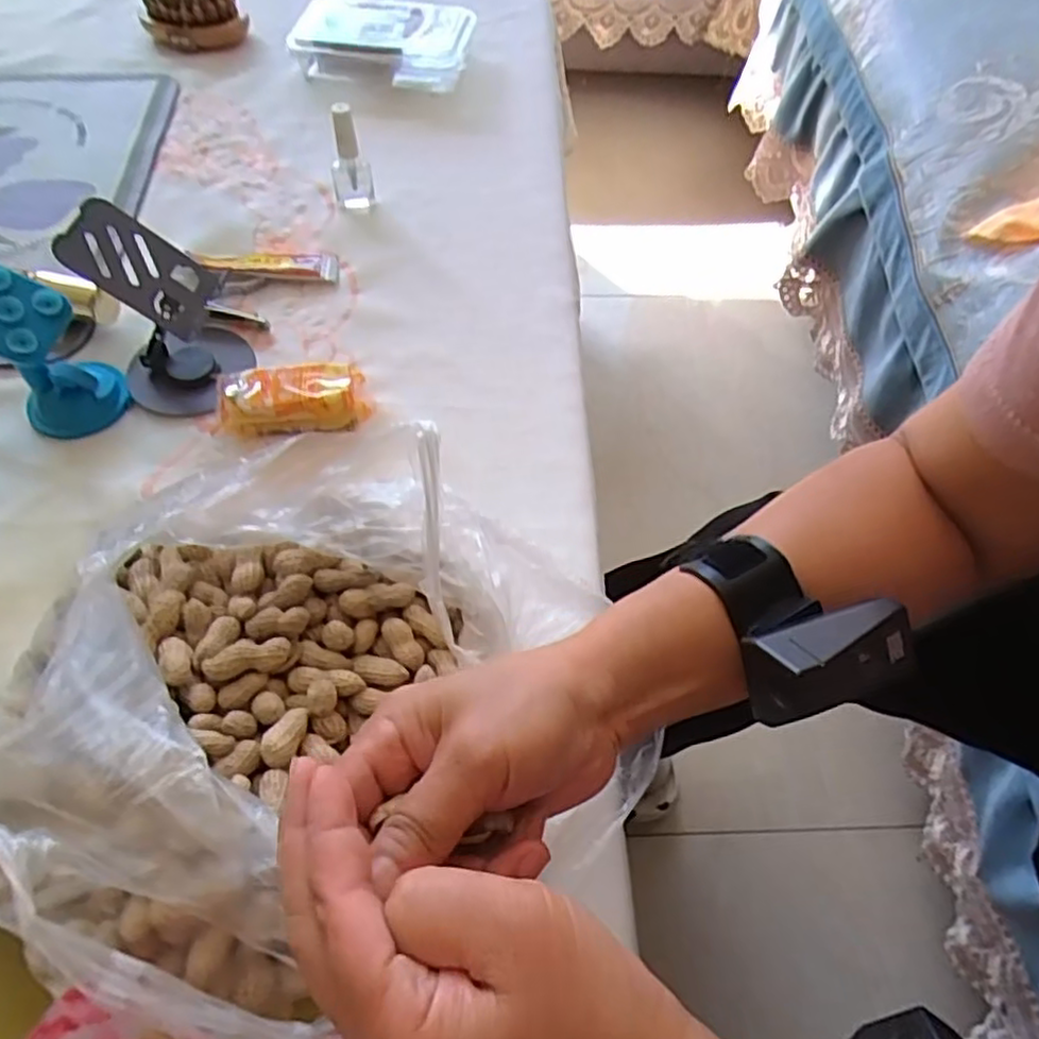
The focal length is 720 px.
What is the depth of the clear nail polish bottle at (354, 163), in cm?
57.0
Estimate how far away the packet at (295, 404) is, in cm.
46.5
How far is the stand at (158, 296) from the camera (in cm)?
44.8
